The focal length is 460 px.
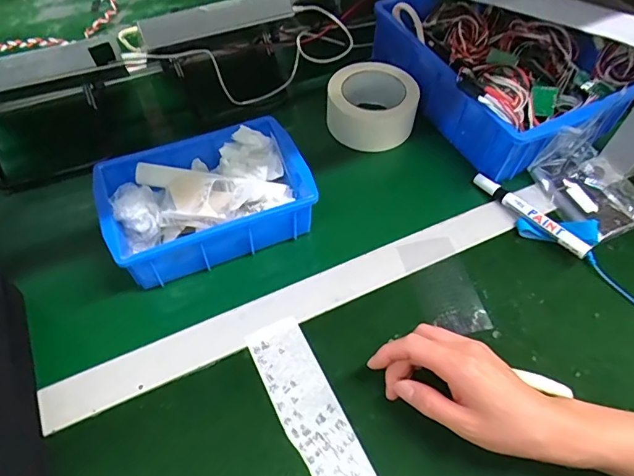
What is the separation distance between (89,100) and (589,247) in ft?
1.890

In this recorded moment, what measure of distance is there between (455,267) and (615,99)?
10.11 inches

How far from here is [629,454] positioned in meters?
0.321

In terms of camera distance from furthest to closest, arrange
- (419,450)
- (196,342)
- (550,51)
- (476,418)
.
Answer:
(550,51) > (196,342) > (419,450) > (476,418)

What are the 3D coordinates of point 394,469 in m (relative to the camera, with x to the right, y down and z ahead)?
(0.062, 0.184, 0.364)

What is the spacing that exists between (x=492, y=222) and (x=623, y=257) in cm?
14.0

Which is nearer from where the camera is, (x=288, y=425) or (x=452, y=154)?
(x=288, y=425)

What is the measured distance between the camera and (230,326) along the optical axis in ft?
1.433

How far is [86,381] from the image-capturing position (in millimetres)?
397

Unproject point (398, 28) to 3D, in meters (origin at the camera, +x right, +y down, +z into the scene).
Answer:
(0.103, -0.264, 0.575)

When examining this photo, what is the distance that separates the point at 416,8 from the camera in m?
0.564

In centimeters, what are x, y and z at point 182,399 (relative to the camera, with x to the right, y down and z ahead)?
(-11.6, 14.0, 39.5)

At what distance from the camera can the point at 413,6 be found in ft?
1.854

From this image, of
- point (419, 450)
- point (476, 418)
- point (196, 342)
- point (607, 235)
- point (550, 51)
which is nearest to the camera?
point (476, 418)

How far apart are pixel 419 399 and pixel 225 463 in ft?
0.536

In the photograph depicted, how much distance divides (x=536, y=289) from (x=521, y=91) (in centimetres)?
21.7

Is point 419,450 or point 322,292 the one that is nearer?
point 419,450

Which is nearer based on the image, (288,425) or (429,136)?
(288,425)

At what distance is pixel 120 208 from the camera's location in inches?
16.51

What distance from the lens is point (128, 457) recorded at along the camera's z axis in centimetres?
36.6

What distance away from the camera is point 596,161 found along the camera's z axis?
542 millimetres

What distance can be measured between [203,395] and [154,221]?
0.172 metres

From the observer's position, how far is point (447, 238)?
493mm
